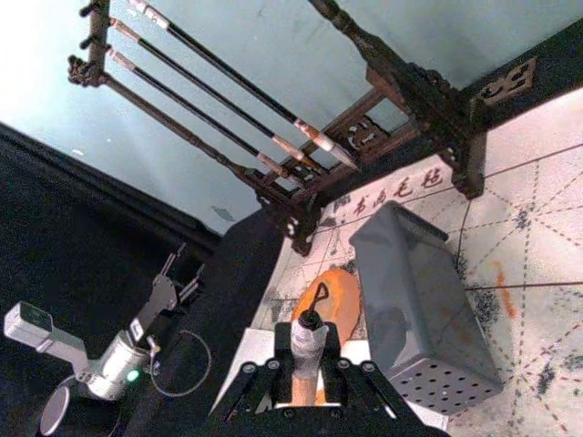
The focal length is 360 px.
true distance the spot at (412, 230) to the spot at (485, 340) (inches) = 3.2
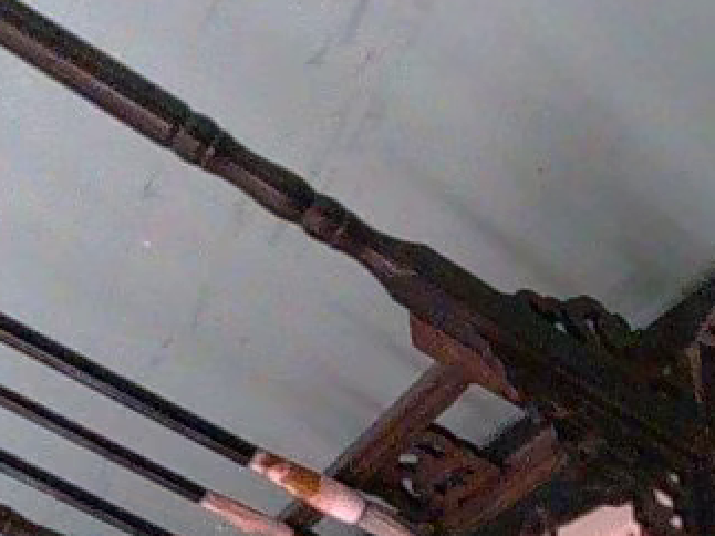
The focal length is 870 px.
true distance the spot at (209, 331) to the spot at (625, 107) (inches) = 9.8
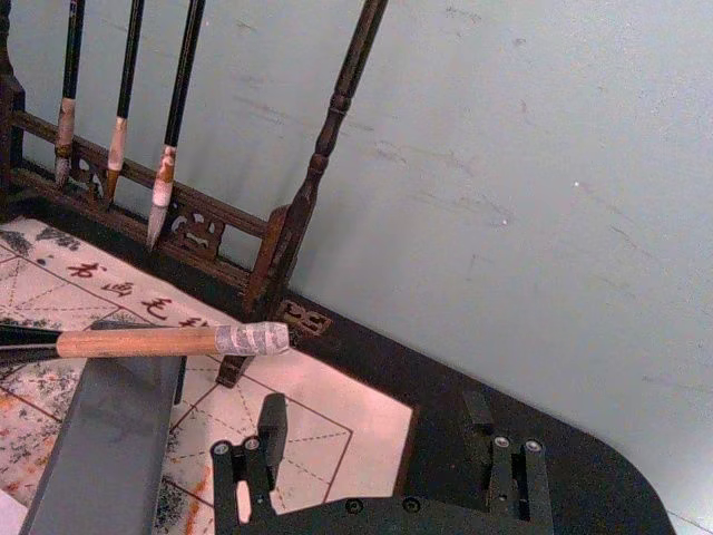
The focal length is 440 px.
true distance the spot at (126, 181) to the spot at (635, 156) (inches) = 19.2
